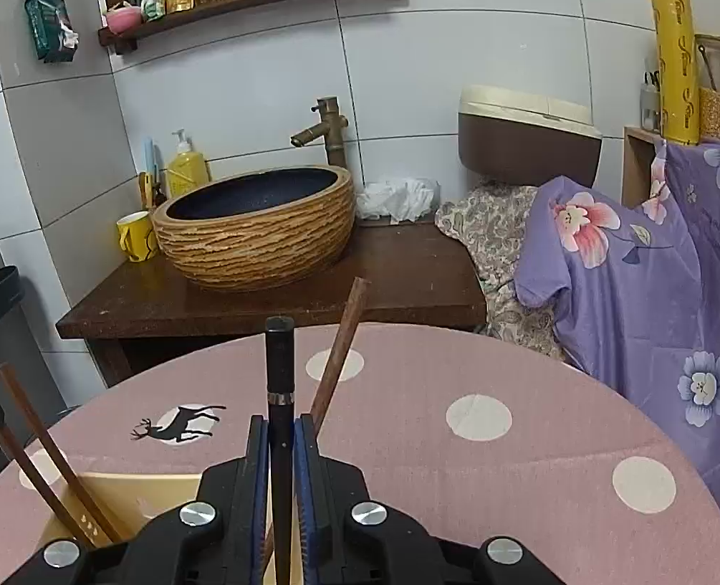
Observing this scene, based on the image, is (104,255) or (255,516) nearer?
(255,516)

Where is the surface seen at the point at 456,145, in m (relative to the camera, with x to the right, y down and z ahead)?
(0.238, -0.347, 0.993)

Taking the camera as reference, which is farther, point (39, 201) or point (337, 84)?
point (337, 84)

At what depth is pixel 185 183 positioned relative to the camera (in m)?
0.981

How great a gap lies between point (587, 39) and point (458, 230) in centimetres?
61.2

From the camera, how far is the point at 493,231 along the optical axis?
0.810 meters

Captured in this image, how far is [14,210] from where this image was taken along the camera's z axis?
0.674m

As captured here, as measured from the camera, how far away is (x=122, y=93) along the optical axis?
94.0cm

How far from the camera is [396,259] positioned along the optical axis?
80.1 centimetres

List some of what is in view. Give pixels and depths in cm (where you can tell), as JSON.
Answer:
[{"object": "single brown chopstick", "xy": [336, 348]}, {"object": "table", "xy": [530, 463], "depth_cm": 37.3}, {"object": "black chopstick", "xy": [279, 370], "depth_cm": 12.2}]

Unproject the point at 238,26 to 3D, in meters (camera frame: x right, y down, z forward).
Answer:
(-0.254, -0.630, 0.873)

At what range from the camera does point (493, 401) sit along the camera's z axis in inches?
17.92

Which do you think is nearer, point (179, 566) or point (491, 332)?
point (179, 566)

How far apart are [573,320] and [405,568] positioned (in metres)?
0.606

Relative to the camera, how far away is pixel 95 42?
828 millimetres

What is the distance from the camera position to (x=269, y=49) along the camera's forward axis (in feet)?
2.951

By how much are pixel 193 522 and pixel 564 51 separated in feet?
3.737

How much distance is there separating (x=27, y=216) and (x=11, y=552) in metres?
0.665
